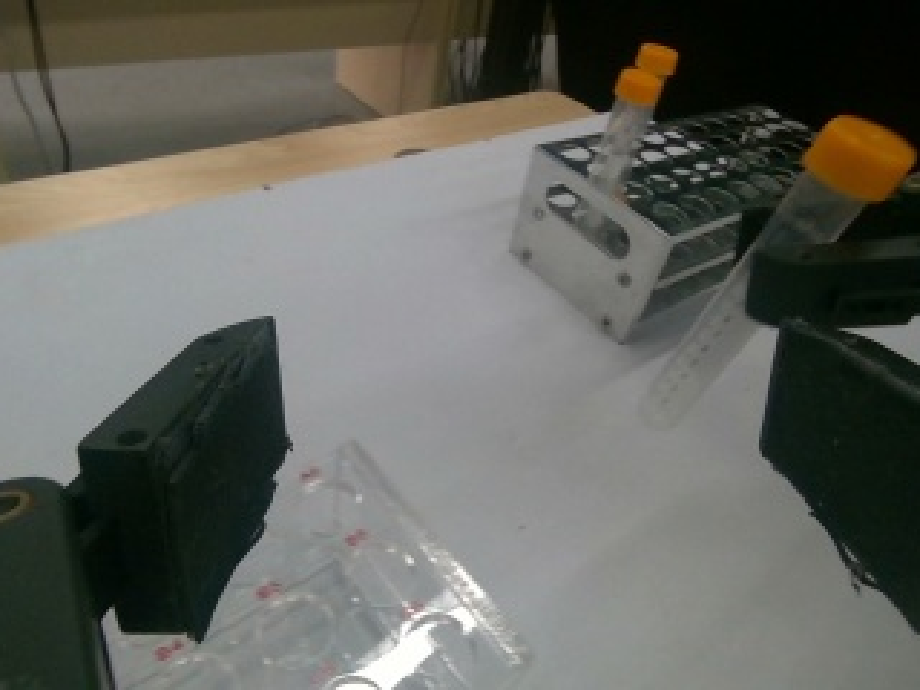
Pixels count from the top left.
Tell me the width of the orange cap near (861, 156) in the real world.
Answer: ~2 cm
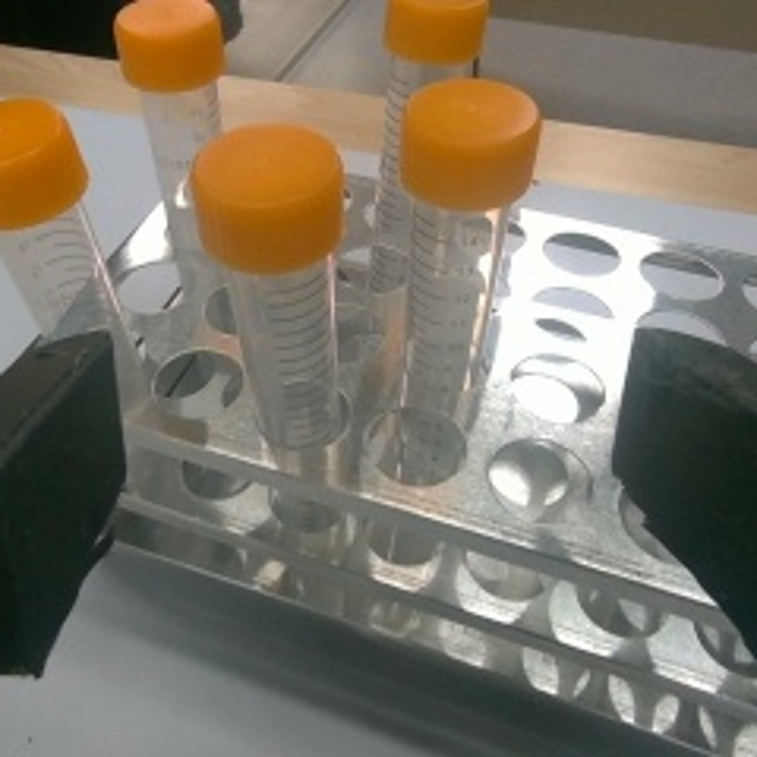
Tell me the width of the orange screw cap near (471, 118) in the real world.
Answer: ~2 cm
